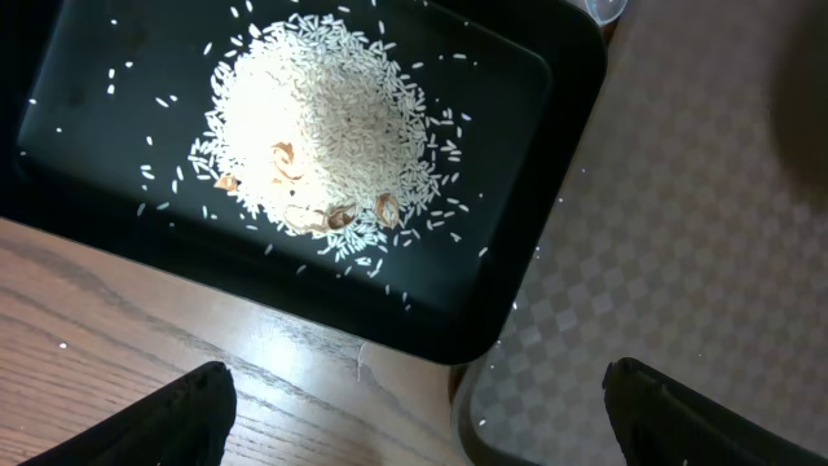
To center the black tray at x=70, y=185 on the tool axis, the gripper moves 0.18 metres to the left and 0.00 metres up.
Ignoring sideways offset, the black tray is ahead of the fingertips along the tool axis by 0.13 metres.
